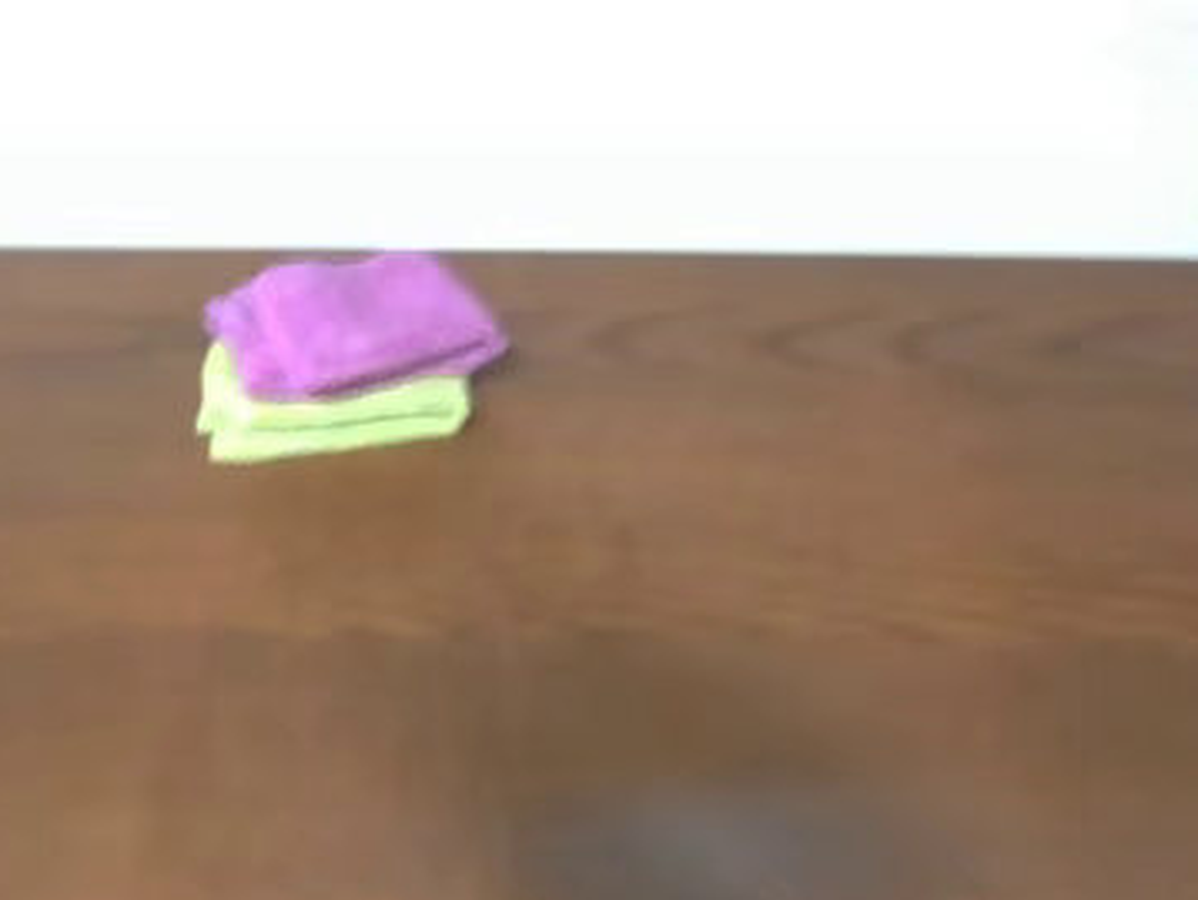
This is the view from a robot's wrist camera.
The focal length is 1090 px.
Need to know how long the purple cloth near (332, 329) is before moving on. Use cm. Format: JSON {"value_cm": 15.7}
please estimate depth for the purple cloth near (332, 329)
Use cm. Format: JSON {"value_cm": 65.0}
